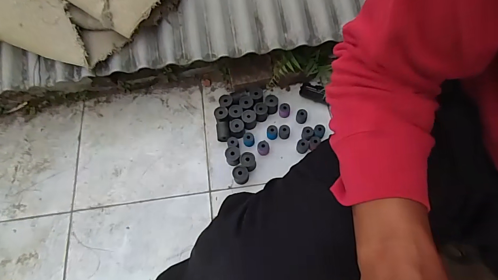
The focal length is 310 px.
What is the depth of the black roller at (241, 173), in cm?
87.4
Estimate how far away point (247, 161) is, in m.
0.866
